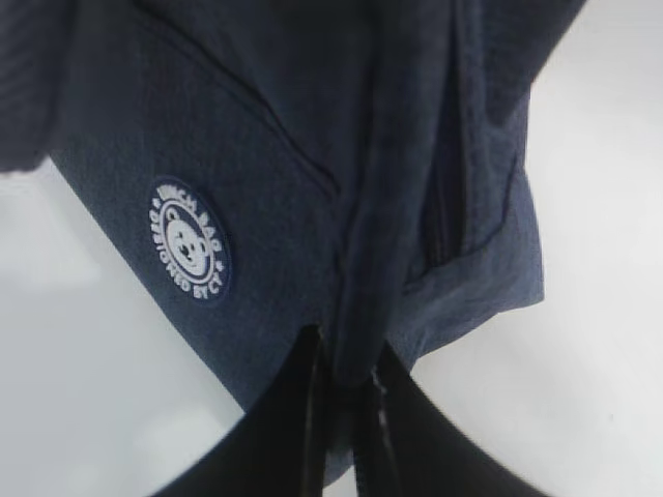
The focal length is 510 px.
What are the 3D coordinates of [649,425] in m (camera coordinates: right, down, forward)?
(0.142, 0.087, 0.230)

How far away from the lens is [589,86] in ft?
0.956

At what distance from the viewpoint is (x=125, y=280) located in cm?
25.3

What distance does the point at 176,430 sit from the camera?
0.750ft

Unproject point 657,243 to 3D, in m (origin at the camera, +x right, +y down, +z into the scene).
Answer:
(0.164, 0.006, 0.259)

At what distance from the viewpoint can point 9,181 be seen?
27.2cm

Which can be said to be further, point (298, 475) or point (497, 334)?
point (497, 334)

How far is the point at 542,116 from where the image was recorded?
11.24 inches

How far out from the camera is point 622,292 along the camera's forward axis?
9.87 inches

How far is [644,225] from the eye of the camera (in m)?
0.262

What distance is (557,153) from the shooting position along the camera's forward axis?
277 millimetres

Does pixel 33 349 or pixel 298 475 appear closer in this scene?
pixel 298 475

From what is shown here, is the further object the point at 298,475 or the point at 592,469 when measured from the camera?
the point at 592,469

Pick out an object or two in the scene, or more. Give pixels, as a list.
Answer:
- lunch bag (260, 155)

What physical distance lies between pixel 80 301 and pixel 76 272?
0.015m

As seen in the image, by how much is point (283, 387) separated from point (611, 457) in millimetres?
202

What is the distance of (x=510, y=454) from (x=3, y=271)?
0.255 metres

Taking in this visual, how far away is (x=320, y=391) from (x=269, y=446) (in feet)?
0.067
